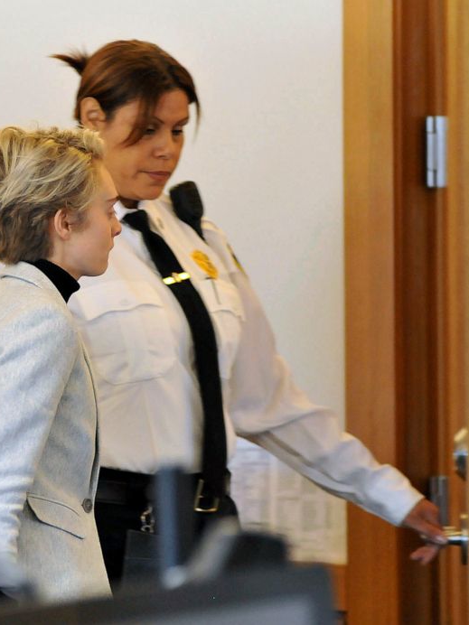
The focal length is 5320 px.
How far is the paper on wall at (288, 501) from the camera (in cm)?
815.0
